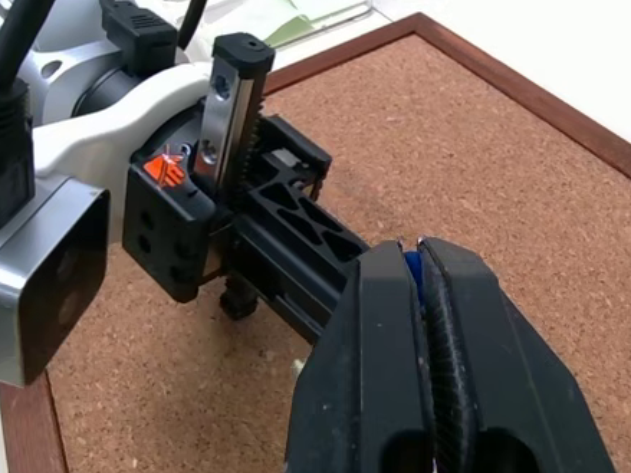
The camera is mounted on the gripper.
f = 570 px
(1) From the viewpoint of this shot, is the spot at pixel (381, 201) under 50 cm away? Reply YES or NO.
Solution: YES
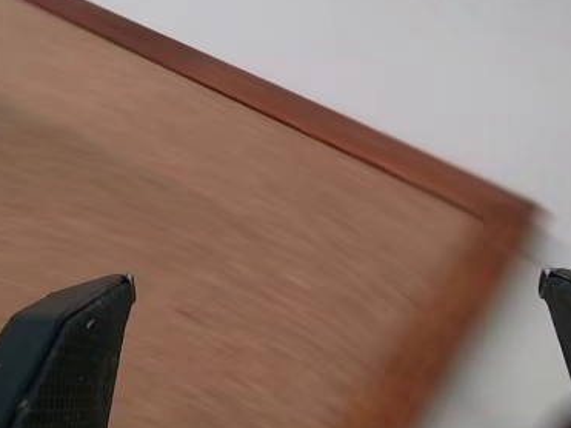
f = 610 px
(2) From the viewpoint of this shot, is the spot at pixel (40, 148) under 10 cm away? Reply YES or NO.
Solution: NO
